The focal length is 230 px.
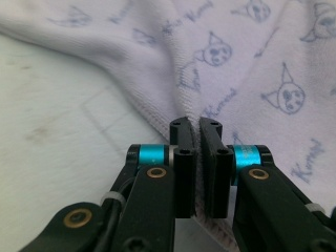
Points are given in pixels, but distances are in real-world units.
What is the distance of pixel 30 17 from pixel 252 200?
0.196 m

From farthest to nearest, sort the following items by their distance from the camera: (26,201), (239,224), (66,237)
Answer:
(26,201), (239,224), (66,237)

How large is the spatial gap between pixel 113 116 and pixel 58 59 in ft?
0.210

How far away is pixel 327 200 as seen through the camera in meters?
0.090

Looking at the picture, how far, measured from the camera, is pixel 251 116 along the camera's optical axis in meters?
0.113

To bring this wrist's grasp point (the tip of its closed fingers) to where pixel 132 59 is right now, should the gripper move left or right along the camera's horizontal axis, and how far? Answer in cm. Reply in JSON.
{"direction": "left", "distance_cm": 3.3}

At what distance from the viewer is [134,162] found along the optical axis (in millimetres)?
81

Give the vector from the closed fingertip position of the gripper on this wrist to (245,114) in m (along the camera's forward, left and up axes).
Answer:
(0.000, -0.027, 0.013)

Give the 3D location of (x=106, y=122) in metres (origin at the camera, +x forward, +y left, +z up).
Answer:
(0.133, 0.036, 0.002)

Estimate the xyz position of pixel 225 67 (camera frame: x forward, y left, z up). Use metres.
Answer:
(0.134, -0.034, 0.034)

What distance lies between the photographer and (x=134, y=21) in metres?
0.164

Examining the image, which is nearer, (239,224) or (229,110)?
(239,224)

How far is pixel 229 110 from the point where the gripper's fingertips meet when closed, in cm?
2.5

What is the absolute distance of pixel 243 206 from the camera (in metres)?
0.069

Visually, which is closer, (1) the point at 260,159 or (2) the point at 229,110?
(1) the point at 260,159

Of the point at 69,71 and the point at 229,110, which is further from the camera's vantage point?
the point at 69,71

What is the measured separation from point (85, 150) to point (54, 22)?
0.353ft

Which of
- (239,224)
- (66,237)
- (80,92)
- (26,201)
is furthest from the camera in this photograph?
(80,92)

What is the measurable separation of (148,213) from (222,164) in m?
0.033

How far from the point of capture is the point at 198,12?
0.163 meters

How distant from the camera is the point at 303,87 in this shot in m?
0.125

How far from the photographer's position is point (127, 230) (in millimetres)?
50

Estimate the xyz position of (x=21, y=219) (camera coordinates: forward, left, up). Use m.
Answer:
(0.110, 0.071, -0.045)

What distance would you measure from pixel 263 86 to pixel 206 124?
50 mm

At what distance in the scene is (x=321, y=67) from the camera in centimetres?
13.2

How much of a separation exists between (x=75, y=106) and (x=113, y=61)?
37 mm

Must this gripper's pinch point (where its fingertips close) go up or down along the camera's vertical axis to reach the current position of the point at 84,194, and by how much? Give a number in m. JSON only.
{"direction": "down", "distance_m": 0.027}
